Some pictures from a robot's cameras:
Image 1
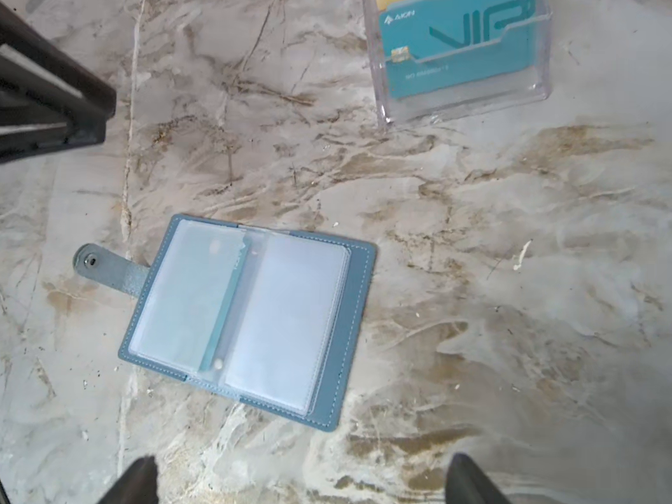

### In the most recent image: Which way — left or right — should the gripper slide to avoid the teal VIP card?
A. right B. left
B

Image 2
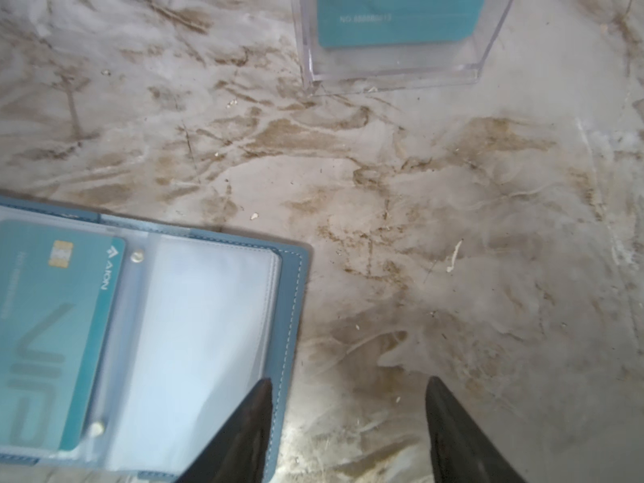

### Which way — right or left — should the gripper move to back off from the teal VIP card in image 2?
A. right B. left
A

